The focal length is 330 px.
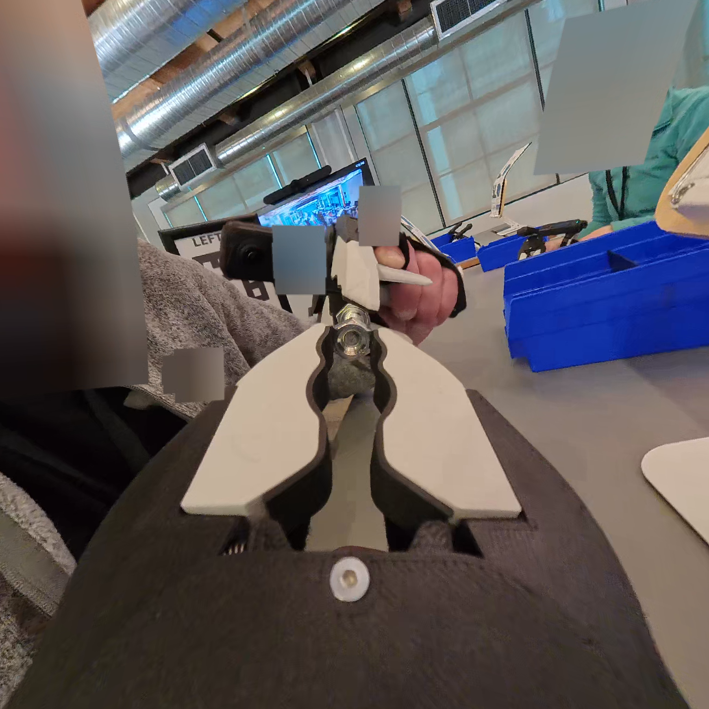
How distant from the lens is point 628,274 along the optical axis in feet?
1.048

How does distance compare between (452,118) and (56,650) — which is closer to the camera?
(56,650)

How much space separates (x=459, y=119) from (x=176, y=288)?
5231 millimetres

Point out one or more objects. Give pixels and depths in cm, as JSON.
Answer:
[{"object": "blue bin", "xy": [618, 310], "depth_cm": 34.0}]

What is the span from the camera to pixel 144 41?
236.3cm

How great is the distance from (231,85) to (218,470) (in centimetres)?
404.7

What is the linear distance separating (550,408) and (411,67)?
5290mm

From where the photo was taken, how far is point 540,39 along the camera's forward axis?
3.862 metres

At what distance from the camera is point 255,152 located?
15.344 feet

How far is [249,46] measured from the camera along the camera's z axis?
108.17 inches

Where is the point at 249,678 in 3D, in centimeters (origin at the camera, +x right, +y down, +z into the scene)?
(-1.3, 4.1, 4.1)

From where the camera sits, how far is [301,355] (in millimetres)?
108

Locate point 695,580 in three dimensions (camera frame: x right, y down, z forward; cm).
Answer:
(17.5, 11.6, 17.3)

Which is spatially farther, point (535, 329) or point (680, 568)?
point (535, 329)

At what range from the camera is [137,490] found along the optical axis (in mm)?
66

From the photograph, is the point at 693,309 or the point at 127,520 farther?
the point at 693,309

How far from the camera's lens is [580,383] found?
35.3 centimetres
